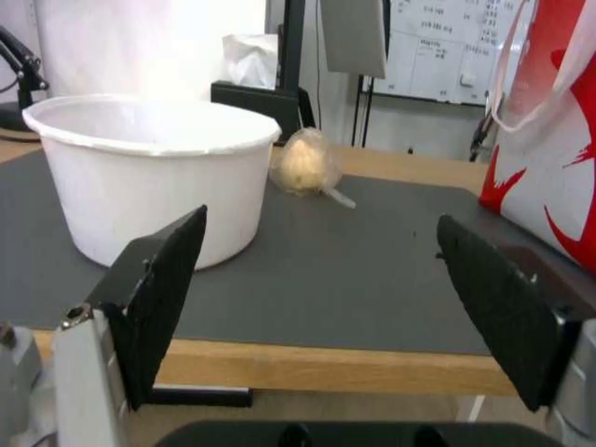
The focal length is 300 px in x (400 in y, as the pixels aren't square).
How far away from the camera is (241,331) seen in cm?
24.2

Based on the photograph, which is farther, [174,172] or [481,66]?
[481,66]

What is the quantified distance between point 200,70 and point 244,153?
61.3 cm

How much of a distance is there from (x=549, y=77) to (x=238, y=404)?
1100 millimetres

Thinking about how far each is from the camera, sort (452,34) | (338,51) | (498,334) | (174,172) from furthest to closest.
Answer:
(452,34) > (338,51) > (174,172) > (498,334)

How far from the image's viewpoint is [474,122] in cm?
310.5

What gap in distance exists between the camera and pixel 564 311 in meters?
0.08

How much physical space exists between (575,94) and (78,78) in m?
1.00

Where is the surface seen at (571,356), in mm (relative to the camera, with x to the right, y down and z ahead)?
(69, 25, 75)

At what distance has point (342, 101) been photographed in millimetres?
2956

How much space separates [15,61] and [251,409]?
0.99m

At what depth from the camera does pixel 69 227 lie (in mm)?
293

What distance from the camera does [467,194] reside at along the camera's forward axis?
23.11 inches

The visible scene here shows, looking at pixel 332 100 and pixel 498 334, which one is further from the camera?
pixel 332 100

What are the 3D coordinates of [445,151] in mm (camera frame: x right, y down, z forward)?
(1556, -577, 3160)

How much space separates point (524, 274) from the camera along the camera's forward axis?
3.38 inches

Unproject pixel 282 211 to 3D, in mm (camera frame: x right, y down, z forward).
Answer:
(-21, -14, 429)

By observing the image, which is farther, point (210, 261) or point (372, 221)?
point (372, 221)

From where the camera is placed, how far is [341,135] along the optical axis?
304.3cm

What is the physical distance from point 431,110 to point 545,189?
2968 mm

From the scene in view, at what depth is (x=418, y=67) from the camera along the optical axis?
276.6 centimetres

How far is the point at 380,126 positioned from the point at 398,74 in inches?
16.56

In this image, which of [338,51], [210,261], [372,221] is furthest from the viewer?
[338,51]
